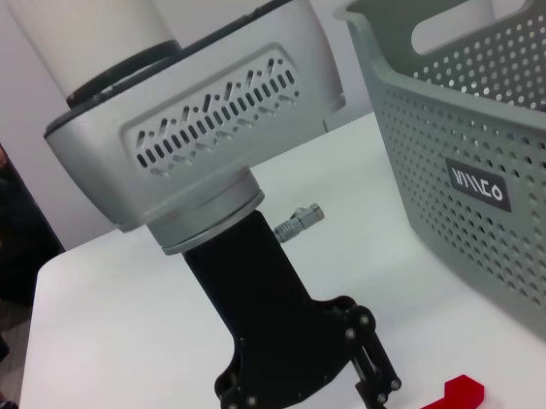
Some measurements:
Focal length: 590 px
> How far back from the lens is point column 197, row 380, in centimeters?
It's about 43.0 centimeters away.
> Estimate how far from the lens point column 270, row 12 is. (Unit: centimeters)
22.6 centimeters or so.
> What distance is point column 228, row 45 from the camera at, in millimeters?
Around 224 millimeters.
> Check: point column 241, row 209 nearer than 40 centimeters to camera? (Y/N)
Y.
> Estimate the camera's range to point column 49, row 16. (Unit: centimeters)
Roughly 23.1 centimeters.
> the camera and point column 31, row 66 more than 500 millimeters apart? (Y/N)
Y.
